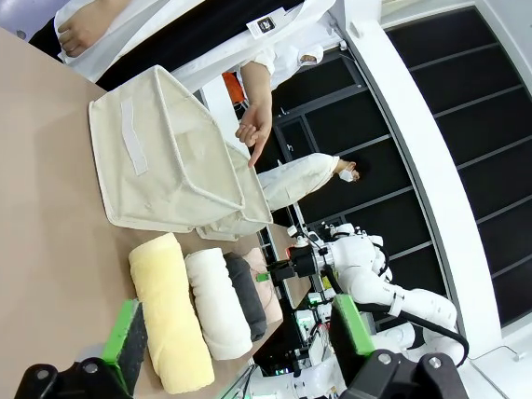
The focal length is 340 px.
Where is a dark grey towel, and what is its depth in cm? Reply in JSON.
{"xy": [238, 269], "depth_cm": 76.1}
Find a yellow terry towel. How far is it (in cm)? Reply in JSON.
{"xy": [179, 350], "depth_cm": 41.8}
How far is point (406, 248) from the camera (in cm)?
415.8
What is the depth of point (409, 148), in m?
4.022
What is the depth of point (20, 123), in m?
0.351
